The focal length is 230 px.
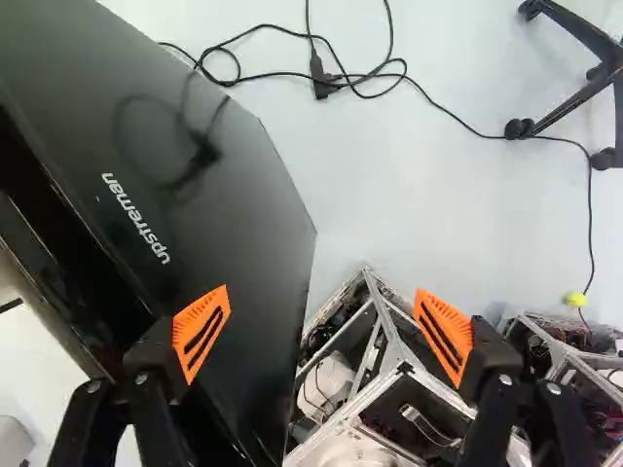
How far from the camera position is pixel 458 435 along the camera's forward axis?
50.9 centimetres

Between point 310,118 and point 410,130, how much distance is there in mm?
361

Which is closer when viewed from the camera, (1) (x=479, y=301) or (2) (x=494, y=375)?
(2) (x=494, y=375)

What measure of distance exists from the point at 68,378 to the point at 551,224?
7.775ft

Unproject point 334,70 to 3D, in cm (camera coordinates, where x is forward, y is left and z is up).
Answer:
(77.5, -4.7, 58.1)

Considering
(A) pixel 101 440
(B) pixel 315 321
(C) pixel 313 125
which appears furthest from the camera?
(B) pixel 315 321

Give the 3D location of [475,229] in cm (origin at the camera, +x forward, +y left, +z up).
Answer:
(92.9, -62.2, 5.8)

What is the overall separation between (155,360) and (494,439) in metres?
0.14

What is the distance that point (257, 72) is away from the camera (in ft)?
2.56

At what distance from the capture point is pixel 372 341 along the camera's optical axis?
0.54 metres

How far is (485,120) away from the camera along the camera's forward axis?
32.15 inches

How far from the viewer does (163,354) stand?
0.362ft

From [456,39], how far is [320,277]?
962mm

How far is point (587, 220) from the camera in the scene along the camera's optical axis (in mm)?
912

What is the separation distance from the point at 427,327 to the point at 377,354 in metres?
0.42

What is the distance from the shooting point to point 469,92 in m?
0.79

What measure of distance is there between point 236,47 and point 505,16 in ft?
2.92

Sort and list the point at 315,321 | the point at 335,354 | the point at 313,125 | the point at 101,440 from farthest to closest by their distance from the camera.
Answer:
the point at 315,321
the point at 313,125
the point at 335,354
the point at 101,440

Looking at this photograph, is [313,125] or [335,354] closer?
[335,354]

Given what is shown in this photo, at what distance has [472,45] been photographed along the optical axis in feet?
2.46

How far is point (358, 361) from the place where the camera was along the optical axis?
0.65m

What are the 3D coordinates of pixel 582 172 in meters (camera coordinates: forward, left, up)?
(0.861, -1.008, 0.273)

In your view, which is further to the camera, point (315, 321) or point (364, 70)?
point (315, 321)
